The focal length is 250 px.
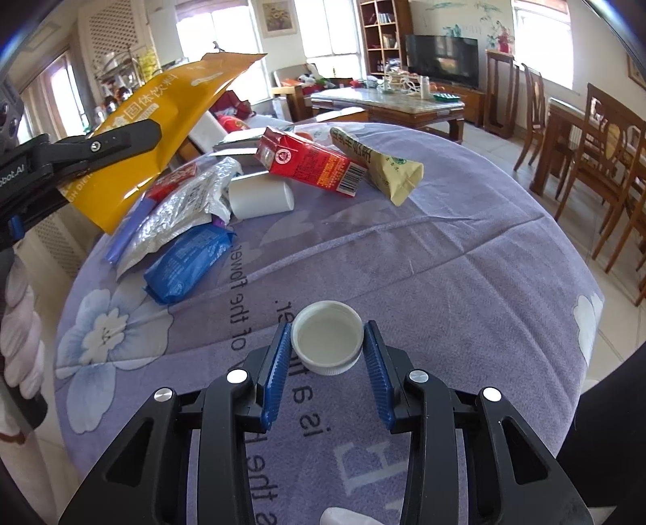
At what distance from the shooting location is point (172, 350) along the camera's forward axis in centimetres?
12.9

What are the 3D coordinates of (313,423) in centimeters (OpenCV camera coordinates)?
(-0.5, 6.6, 9.3)

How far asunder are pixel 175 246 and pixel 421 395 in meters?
0.179

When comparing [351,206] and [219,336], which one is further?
[351,206]

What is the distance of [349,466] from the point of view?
0.077m

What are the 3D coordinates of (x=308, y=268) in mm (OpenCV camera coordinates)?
(-10, -1, 155)

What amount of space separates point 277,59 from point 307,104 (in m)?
1.095

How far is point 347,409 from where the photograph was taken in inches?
3.76

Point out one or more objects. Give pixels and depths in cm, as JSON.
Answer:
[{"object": "white cap", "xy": [327, 342], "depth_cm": 11.0}, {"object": "blue packet", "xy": [187, 263], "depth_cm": 15.4}, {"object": "silver bag", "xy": [181, 210], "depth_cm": 18.7}, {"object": "bench", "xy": [464, 259], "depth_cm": 13.8}, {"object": "red carton", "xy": [311, 162], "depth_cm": 16.2}]

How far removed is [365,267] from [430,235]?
5.3 centimetres

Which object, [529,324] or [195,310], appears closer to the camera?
[529,324]

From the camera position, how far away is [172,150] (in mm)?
90

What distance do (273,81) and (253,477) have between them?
12.418 feet

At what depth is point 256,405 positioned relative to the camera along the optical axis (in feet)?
0.228

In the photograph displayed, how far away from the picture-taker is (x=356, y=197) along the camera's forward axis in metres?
0.197

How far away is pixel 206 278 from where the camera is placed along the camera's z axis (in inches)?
6.45

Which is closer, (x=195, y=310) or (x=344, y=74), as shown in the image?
(x=195, y=310)

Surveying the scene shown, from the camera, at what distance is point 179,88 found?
0.268ft
